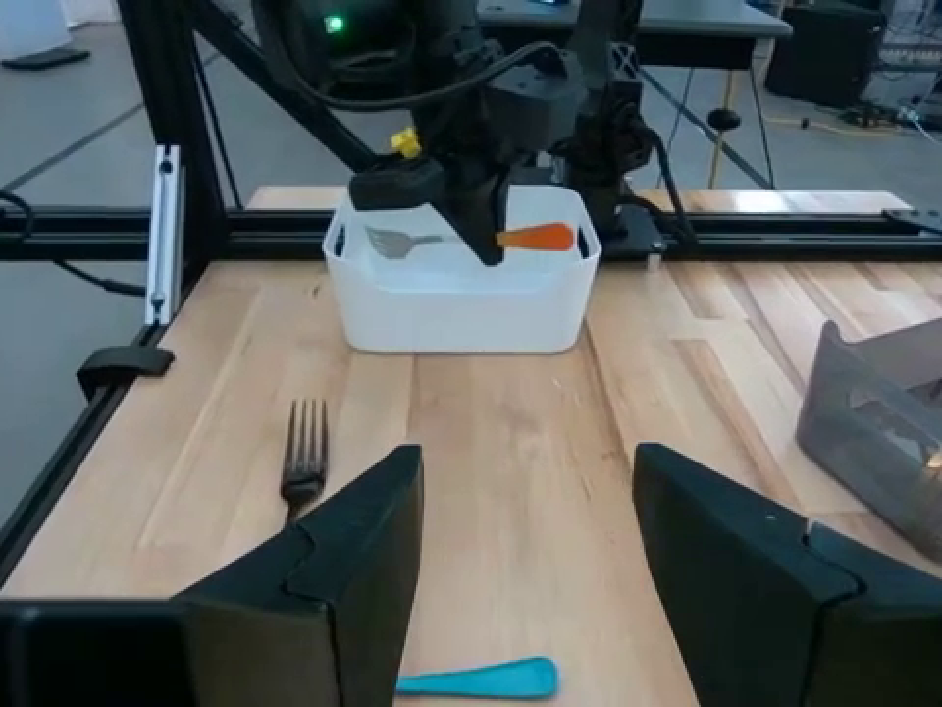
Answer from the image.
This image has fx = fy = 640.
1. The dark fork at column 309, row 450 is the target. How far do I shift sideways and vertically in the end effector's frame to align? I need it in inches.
It's 4.5 in left and 5.3 in down.
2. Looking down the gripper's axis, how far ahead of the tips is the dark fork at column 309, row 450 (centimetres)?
The dark fork at column 309, row 450: 24.7 cm.
